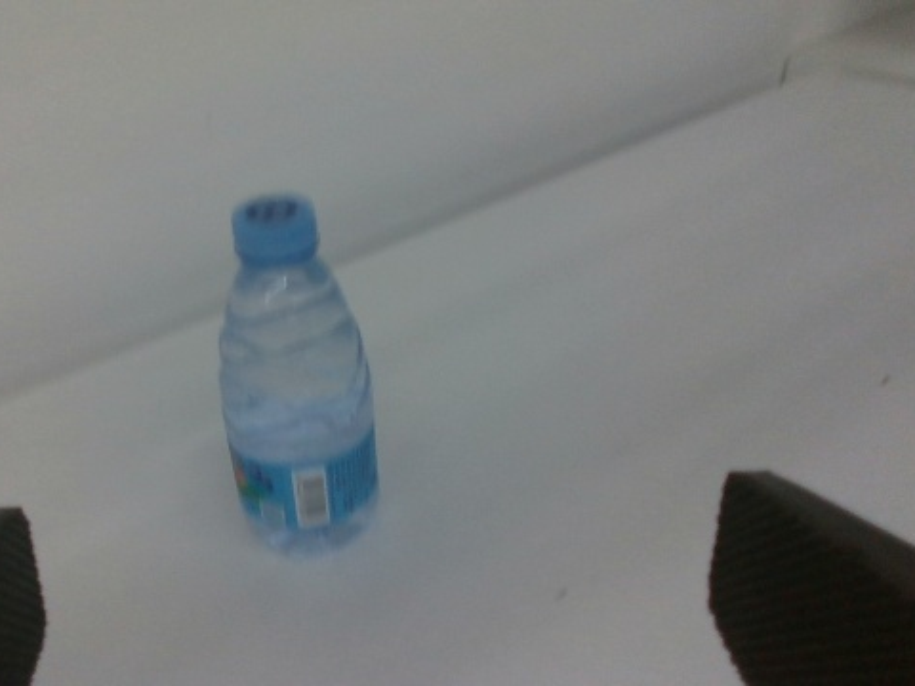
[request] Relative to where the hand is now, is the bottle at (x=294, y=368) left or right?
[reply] Left.
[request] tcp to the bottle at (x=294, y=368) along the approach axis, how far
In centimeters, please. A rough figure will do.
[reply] 21 cm.
